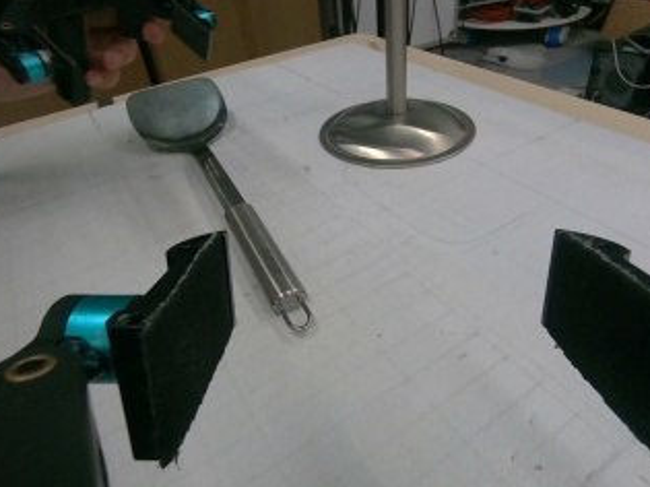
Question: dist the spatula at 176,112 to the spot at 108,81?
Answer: 10.8 cm

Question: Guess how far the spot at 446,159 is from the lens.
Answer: 37.6 cm

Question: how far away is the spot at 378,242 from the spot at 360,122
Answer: 17.0 cm

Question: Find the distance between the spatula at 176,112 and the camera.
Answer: 44.8 cm

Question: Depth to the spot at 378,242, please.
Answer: 29.9 cm

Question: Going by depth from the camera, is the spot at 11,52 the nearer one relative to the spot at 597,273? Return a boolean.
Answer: false

